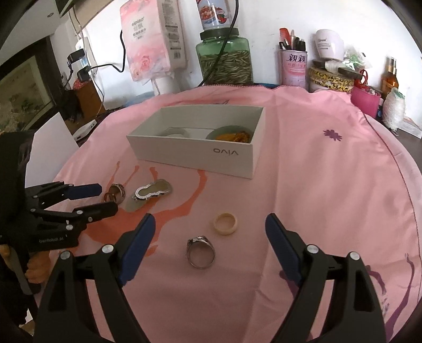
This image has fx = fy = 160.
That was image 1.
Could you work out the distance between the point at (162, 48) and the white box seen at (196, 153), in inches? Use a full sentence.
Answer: In the real scene, the point at (162, 48) and the white box seen at (196, 153) are separated by 11.1 inches, point to point.
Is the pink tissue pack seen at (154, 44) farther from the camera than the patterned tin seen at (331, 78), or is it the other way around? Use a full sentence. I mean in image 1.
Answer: From the camera's viewpoint, the farther of the pink tissue pack seen at (154, 44) and the patterned tin seen at (331, 78) is the pink tissue pack.
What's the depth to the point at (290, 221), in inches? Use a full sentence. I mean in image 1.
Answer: From where the picture was taken, the point at (290, 221) is about 5.2 inches away.
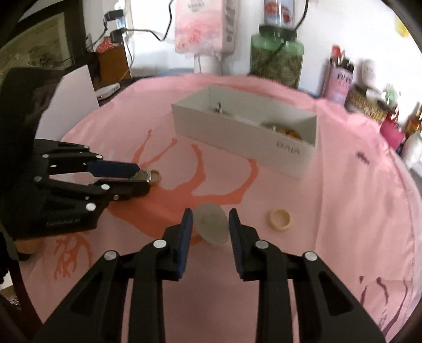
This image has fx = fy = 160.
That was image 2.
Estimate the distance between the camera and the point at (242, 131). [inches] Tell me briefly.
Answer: The point at (242, 131) is at a depth of 6.7 inches.
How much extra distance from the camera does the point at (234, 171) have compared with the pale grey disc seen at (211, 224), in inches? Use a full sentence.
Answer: Subtracting the depth of the pale grey disc seen at (211, 224) from that of the point at (234, 171) gives 2.3 inches.
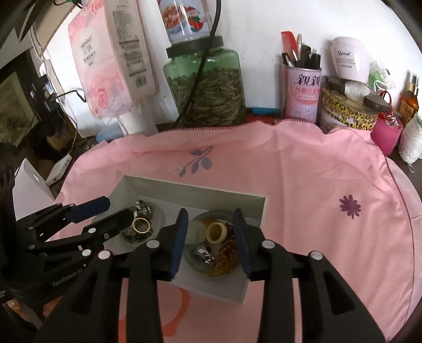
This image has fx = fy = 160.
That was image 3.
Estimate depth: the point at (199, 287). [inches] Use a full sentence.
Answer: The point at (199, 287) lies at roughly 5.1 inches from the camera.
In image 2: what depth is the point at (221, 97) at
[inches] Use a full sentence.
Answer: From where the picture was taken, the point at (221, 97) is about 10.0 inches away.
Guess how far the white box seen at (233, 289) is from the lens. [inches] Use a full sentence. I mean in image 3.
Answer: The camera sees the white box seen at (233, 289) at a depth of 4.9 inches.
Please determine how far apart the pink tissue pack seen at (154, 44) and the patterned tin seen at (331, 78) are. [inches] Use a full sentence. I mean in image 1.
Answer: The 3D distance between the pink tissue pack seen at (154, 44) and the patterned tin seen at (331, 78) comes to 14.8 inches.
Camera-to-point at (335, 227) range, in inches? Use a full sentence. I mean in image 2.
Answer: The distance between the lens and the point at (335, 227) is 4.8 inches.
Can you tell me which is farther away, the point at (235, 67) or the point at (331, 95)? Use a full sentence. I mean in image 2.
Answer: Between the point at (235, 67) and the point at (331, 95), the greater distance from the camera belongs to the point at (235, 67).
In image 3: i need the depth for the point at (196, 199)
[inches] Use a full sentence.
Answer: The point at (196, 199) appears at a camera distance of 7.0 inches.
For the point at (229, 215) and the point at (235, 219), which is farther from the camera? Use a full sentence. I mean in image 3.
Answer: For the point at (229, 215) versus the point at (235, 219), the deeper object is the point at (229, 215).
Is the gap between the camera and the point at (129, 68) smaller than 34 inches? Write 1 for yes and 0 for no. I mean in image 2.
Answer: 1
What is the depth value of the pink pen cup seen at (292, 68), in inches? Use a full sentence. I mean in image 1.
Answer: In camera coordinates, the pink pen cup seen at (292, 68) has a depth of 10.1 inches.
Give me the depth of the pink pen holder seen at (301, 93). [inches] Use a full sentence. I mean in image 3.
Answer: The pink pen holder seen at (301, 93) appears at a camera distance of 7.5 inches.
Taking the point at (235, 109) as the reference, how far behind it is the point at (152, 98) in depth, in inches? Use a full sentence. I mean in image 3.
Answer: From the camera, the point at (152, 98) is more distant than the point at (235, 109) by 4.1 inches.
